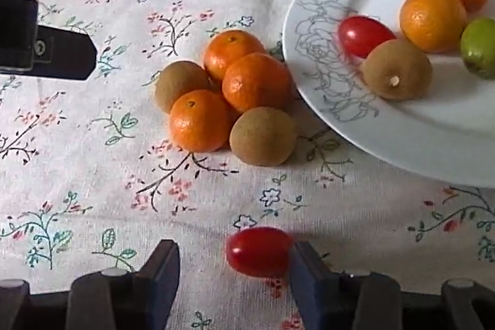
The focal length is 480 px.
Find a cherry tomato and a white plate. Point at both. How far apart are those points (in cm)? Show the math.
Cherry tomato: at (256, 251), depth ≈ 17.2 cm
White plate: at (458, 136), depth ≈ 18.3 cm
Offset in the image plane ≈ 9.6 cm
Depth offset = 18.3 − 17.2 = 1.1 cm
Straight-line distance = √(offset in the image plane² + depth offset²) = √(9.6² + 1.1²) = 9.7 cm
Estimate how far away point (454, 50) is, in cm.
21.4
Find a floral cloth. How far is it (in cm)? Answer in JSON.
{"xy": [44, 182], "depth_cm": 24.8}
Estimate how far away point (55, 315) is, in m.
0.087
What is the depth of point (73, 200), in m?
0.233
